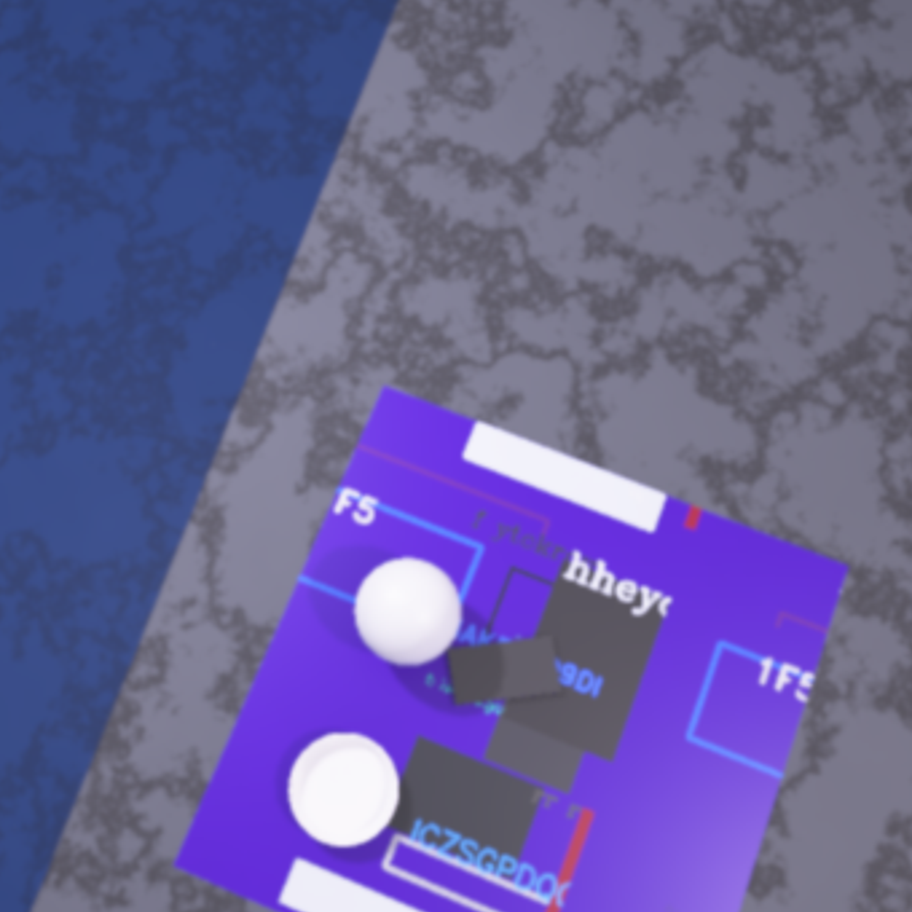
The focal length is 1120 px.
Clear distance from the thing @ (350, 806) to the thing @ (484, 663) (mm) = 49
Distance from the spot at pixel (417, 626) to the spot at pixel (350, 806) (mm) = 112
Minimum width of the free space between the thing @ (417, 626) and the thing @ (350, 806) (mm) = 45
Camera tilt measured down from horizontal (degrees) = 73
